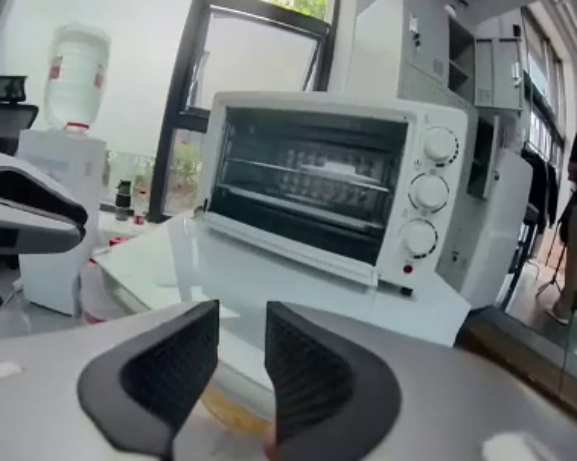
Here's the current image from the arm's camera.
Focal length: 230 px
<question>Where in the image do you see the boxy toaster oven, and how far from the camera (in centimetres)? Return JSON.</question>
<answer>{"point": [347, 114], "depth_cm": 32}</answer>
